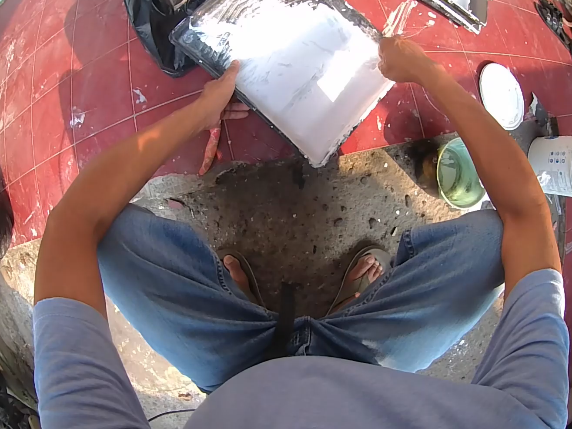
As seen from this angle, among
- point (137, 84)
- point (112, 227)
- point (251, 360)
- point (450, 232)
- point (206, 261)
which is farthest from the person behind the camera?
point (137, 84)

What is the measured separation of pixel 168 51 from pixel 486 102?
0.724 m

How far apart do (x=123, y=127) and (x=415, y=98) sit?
2.108ft

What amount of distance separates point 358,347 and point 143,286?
0.889 ft

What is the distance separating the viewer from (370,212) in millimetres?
566

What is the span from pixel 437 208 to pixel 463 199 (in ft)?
0.300

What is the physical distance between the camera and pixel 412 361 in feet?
0.923

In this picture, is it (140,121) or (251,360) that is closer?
(251,360)

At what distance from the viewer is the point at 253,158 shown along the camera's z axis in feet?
1.673

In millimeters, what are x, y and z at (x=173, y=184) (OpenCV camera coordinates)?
(-235, -61, 522)

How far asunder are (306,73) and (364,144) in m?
0.180

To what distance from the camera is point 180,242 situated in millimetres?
286

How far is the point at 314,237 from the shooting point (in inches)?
22.67

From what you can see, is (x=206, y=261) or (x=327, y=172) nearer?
(x=206, y=261)

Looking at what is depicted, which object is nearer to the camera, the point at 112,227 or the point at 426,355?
the point at 112,227

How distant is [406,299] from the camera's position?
279 mm

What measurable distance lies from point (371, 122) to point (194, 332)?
1.570ft

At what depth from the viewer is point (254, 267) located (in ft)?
1.919

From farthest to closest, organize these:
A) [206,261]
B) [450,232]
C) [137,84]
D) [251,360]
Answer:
1. [137,84]
2. [251,360]
3. [206,261]
4. [450,232]

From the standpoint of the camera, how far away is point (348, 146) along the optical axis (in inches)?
19.86

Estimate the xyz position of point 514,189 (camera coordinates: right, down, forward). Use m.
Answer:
(0.239, -0.022, 0.203)

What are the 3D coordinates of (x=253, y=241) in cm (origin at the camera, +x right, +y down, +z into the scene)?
(-7.1, 5.8, 57.6)

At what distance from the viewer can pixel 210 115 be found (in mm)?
342
